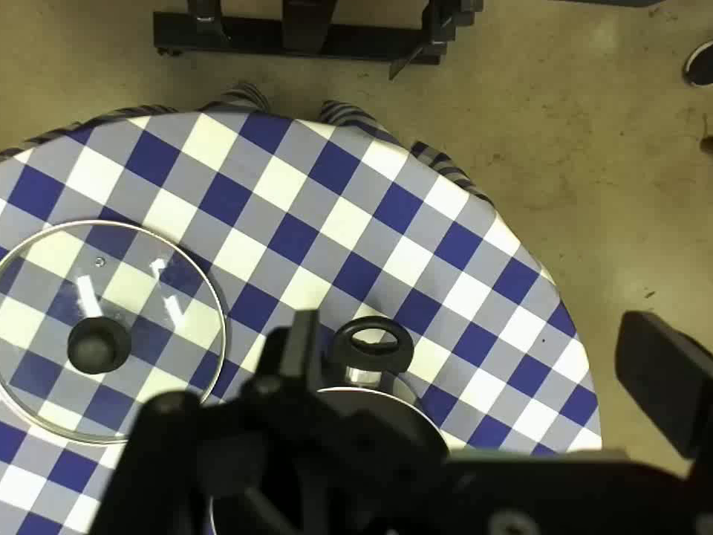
camera range to the spot at (631, 111) ... 1.4 metres.
measured depth of the spot at (24, 87) ... 1.2 metres.
the spot at (396, 367) z distance from camera ... 0.5 metres.
depth order the spot at (310, 174) vs the spot at (575, 320) - farther ... The spot at (575, 320).
the spot at (691, 117) distance from lens ... 1.4 metres.
the spot at (535, 167) depth (from camera) ... 1.4 metres.
the spot at (631, 111) ↔ the spot at (575, 320) distance ... 0.6 metres.
